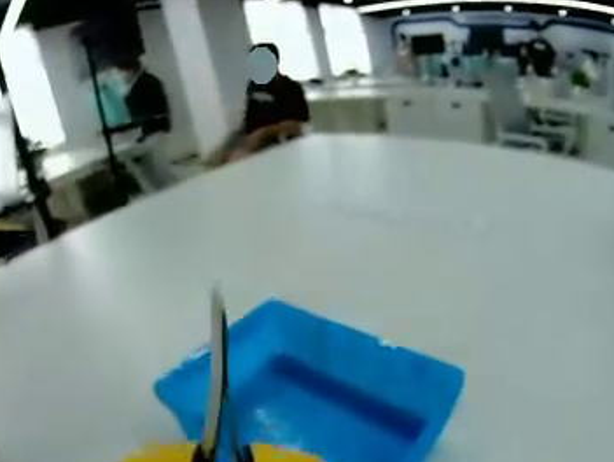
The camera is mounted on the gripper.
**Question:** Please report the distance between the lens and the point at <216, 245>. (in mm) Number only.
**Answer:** 538

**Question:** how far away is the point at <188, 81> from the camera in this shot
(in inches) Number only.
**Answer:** 154.3

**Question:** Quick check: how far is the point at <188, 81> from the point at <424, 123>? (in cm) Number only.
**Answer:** 276.2

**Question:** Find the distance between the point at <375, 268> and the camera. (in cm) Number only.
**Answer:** 42.9

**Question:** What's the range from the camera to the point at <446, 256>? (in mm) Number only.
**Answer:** 438

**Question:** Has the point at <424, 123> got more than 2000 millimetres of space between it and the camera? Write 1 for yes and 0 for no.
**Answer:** 1

